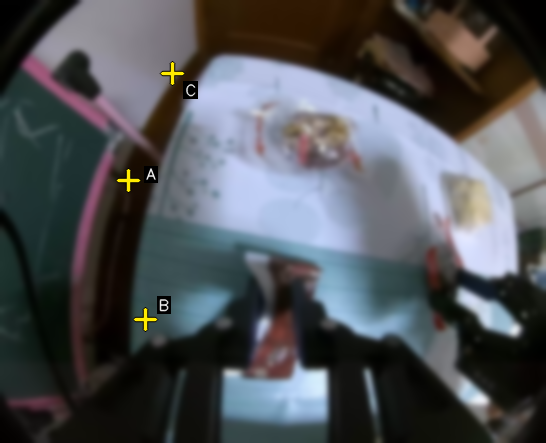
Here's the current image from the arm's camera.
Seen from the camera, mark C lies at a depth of 30.7 inches.
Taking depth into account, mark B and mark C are 47.1 inches apart.
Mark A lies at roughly 29.0 inches from the camera.
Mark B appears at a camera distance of 4.6 inches.
